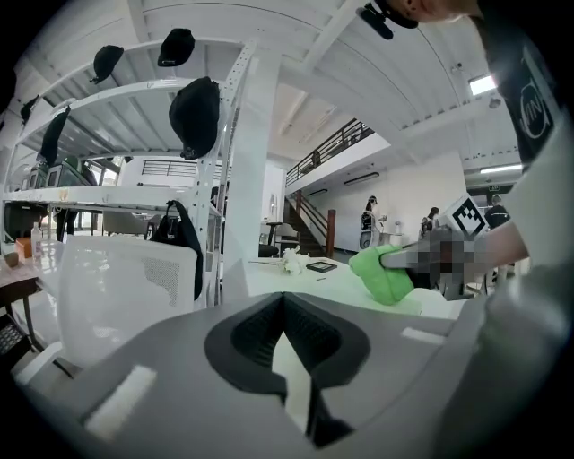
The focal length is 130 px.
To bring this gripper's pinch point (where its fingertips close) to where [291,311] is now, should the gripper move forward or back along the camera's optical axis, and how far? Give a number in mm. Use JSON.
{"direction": "back", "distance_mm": 23}

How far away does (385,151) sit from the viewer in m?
2.217

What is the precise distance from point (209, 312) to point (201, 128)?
386mm

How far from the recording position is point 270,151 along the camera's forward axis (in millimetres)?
5482

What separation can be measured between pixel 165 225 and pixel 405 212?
13.625ft

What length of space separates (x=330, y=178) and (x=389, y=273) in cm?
450.0

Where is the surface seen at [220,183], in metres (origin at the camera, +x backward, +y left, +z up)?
(-0.832, 0.424, 0.294)

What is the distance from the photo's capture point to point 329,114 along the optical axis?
3.423 meters

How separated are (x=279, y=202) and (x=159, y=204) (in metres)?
2.806

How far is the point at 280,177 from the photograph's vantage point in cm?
304.8

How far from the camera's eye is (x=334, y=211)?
3451 mm

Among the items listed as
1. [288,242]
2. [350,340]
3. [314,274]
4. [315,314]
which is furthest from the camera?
[288,242]

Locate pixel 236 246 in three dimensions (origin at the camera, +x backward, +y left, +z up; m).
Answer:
(-0.770, 0.281, -0.112)

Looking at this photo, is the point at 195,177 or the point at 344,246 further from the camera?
the point at 344,246

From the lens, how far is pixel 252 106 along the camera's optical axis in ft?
2.548

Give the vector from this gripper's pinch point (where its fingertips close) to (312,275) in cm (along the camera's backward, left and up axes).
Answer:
(-43.5, -11.3, -15.2)

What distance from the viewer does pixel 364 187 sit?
371.8cm

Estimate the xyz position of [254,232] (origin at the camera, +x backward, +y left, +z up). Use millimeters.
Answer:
(-808, 179, -33)

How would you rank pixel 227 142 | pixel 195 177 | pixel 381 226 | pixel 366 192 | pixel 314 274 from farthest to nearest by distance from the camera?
pixel 366 192
pixel 381 226
pixel 227 142
pixel 314 274
pixel 195 177

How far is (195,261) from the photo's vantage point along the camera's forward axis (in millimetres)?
284

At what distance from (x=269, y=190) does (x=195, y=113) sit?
3.301 meters

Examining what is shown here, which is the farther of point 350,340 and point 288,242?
point 288,242

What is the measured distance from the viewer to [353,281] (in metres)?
0.484

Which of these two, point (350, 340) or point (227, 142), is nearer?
point (350, 340)

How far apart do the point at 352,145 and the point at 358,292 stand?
3.643 metres

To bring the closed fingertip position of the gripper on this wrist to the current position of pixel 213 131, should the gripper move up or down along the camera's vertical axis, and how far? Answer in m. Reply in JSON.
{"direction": "up", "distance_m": 0.299}

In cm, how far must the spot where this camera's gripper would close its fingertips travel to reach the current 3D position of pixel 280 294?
1.5
